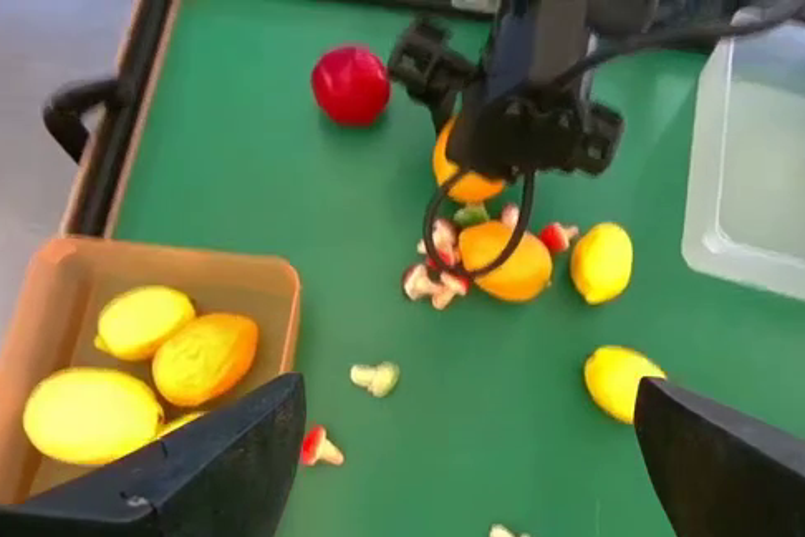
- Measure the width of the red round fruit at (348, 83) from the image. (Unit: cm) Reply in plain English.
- In reality, the red round fruit at (348, 83) is 6.8 cm wide.
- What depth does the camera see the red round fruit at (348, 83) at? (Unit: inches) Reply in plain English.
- The distance between the lens and the red round fruit at (348, 83) is 18.0 in.
